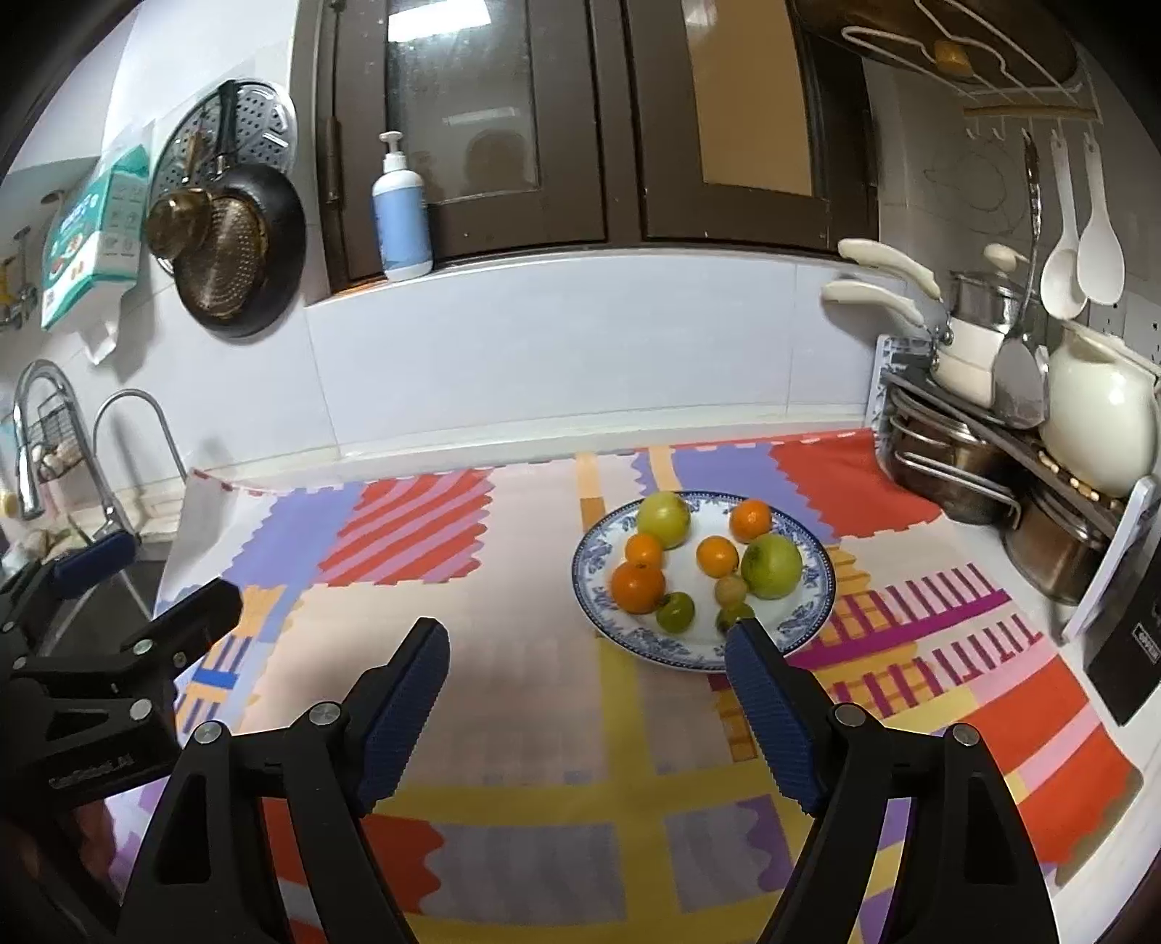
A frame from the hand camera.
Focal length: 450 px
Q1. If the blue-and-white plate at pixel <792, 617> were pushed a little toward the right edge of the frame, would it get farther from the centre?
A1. Yes

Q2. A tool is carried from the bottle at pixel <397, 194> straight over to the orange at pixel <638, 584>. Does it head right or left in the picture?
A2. Right

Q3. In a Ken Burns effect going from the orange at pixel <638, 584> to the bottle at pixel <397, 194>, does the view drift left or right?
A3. Left

